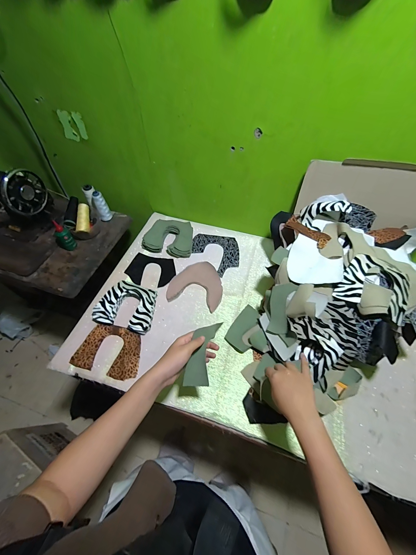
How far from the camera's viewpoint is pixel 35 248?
77.9cm

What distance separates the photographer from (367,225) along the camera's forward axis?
0.624 meters

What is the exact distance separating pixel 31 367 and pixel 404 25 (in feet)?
5.932

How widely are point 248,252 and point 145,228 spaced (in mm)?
388

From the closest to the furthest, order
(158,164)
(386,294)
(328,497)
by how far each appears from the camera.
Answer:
(328,497), (386,294), (158,164)

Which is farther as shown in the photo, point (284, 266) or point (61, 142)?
point (61, 142)

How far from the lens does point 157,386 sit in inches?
15.49

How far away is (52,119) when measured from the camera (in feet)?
2.330

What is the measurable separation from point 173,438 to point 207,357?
86.5 centimetres

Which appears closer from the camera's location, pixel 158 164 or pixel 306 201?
pixel 306 201

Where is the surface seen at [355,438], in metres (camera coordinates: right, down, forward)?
(0.316, 0.345, 0.491)

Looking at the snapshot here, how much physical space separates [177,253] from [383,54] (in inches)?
24.90

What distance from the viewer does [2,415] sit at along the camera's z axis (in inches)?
44.60

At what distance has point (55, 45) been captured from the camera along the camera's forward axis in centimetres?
55.1

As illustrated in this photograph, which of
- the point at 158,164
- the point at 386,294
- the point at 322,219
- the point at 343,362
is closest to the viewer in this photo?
the point at 386,294

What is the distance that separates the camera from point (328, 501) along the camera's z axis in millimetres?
300

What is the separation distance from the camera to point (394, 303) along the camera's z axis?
480 millimetres

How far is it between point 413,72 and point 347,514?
702mm

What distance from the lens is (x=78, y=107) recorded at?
668mm

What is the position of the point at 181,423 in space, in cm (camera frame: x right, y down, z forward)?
(-12.9, 70.4, 110.4)

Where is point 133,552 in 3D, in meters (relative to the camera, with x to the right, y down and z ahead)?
(-0.062, 0.228, 0.190)

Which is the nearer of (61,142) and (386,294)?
(386,294)

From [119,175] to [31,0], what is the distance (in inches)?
16.26
